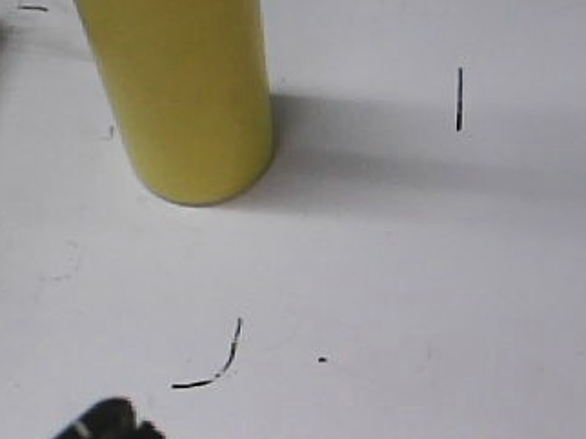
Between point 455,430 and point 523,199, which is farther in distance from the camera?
point 523,199

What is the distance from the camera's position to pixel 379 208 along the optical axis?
0.386 m

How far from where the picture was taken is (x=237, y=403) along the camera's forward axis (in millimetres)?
344

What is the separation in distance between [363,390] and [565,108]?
0.171m

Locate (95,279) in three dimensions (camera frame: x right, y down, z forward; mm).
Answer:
(-79, 24, 373)

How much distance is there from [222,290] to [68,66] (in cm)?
14.1

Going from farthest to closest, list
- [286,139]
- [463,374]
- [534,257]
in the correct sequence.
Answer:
[286,139], [534,257], [463,374]

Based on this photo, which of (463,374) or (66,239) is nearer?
(463,374)

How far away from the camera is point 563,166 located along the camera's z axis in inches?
15.60

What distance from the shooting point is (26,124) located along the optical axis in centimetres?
41.5

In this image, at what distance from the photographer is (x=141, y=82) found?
324mm

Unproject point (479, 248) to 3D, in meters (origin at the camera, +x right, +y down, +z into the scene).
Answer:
(0.079, 0.012, 0.375)

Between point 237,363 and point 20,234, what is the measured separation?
0.108 m

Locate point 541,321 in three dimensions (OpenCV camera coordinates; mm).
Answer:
(101, 42, 356)

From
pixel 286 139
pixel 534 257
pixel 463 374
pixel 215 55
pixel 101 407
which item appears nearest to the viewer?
pixel 101 407

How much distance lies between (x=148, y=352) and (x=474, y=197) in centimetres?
15.2

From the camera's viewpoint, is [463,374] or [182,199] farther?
[182,199]

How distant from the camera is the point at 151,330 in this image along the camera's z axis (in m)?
0.361

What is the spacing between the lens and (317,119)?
41.3cm

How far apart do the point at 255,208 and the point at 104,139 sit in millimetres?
77

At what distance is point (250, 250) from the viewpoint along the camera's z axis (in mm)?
378

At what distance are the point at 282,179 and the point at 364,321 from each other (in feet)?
0.251

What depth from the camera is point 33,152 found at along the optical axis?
40.7 centimetres
